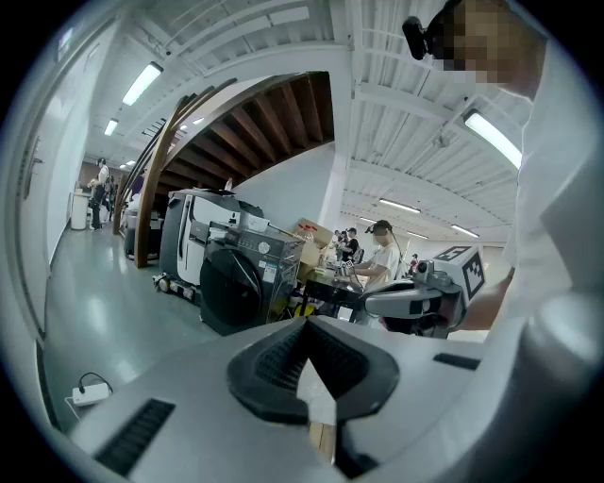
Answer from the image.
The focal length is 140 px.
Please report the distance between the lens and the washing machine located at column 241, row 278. 0.8 meters
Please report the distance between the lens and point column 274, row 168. 2.2 meters
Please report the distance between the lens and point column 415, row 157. 1.8 meters
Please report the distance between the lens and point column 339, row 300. 1.1 meters
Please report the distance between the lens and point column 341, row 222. 5.3 meters
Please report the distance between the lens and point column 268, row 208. 2.3 meters
